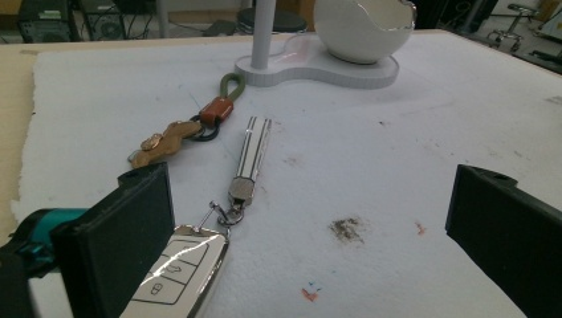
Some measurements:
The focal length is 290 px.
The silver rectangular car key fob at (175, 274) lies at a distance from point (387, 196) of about sixteen centimetres.
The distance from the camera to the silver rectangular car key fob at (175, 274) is fifteen centimetres.
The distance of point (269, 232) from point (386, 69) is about thirty-two centimetres.
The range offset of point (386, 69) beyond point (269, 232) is twenty-two centimetres.
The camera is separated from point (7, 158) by twenty-one centimetres.
